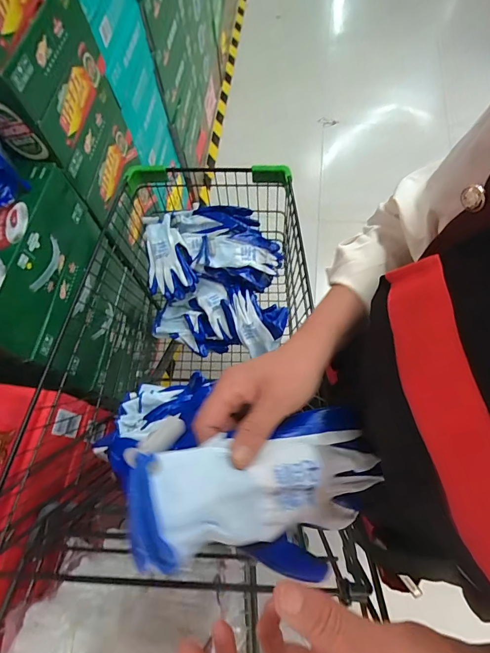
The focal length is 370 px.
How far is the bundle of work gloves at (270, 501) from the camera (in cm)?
27.8
